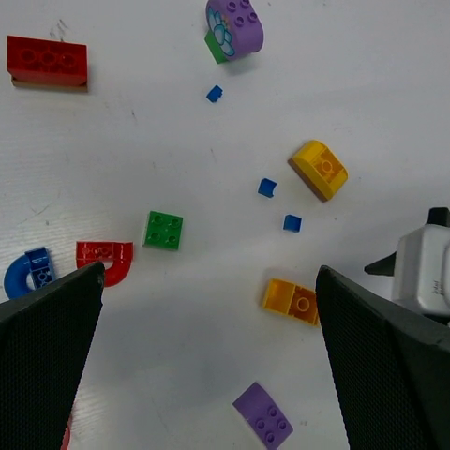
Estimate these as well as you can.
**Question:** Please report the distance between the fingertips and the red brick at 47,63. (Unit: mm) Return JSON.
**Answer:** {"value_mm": 275}

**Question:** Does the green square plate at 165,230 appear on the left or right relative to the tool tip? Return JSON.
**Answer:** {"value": "left"}

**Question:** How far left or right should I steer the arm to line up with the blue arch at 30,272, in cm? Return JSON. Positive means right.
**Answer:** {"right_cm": -15.6}

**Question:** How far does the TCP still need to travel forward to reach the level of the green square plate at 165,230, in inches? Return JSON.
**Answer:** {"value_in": 5.2}

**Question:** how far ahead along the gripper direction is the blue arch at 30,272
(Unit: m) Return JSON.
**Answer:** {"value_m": 0.082}

